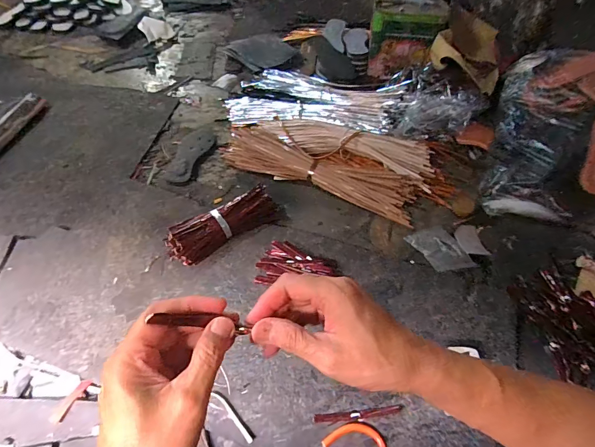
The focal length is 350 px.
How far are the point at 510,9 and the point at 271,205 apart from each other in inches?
46.82

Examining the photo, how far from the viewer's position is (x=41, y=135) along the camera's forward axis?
112.0 centimetres

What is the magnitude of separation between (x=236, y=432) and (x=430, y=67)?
101.0 cm

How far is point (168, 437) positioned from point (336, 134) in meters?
0.876

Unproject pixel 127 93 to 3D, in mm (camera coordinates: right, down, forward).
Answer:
(-612, -465, 1279)

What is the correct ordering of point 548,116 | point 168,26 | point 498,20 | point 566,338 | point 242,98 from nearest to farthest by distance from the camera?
point 566,338
point 548,116
point 242,98
point 498,20
point 168,26

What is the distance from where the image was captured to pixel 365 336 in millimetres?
254

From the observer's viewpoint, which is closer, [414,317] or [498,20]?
[414,317]

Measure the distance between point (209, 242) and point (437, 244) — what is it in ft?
1.711

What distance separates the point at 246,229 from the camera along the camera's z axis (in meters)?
0.839

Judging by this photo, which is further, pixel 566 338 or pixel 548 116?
pixel 548 116

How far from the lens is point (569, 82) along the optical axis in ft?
2.823

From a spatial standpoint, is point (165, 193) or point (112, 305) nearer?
point (112, 305)

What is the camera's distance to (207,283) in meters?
0.753

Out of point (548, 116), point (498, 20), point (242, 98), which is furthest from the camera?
point (498, 20)

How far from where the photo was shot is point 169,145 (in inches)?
42.60

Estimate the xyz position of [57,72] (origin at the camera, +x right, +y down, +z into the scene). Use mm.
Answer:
(-928, -585, 1383)

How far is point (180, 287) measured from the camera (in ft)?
2.482

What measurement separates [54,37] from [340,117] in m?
1.344

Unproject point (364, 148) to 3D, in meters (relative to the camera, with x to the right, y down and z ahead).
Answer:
(0.182, -0.202, 0.950)

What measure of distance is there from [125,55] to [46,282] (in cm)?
108.1

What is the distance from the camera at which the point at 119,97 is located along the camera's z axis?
1.270 meters

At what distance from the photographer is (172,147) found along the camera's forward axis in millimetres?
1073
